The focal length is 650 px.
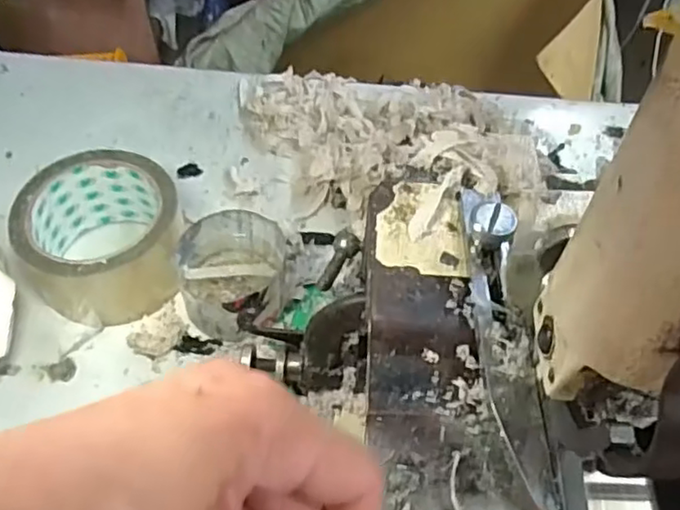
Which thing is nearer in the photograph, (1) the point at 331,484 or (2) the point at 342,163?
(1) the point at 331,484

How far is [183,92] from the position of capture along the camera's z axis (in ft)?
1.809

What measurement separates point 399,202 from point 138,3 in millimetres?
1435

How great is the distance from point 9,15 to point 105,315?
4.393 ft

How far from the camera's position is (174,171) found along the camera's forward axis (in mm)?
502

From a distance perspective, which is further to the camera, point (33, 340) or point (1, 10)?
point (1, 10)

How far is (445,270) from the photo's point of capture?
0.285 m

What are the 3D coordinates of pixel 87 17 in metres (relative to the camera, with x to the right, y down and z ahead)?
(-0.598, -0.561, 1.542)

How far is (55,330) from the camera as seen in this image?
402mm

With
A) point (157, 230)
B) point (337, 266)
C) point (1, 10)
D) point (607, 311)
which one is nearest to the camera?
point (607, 311)

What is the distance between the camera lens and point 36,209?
0.405 meters

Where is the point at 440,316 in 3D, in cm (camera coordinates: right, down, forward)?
(4.3, 2.6, 27.1)

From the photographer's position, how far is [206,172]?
1.654 feet

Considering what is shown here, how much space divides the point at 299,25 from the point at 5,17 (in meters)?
0.954

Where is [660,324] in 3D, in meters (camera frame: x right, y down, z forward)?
(0.074, 0.016, 0.148)

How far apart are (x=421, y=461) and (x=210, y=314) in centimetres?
20.2

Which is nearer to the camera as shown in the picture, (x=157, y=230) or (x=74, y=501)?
(x=74, y=501)

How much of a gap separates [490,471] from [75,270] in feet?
0.859

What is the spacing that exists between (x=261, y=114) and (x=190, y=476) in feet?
1.363

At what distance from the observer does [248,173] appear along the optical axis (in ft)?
1.639

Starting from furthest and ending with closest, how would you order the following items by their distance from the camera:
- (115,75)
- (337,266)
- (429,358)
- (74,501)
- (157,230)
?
(115,75) → (157,230) → (337,266) → (429,358) → (74,501)

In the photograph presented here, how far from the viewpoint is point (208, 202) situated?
1.598 ft

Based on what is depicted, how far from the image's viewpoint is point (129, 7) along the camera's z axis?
1539mm
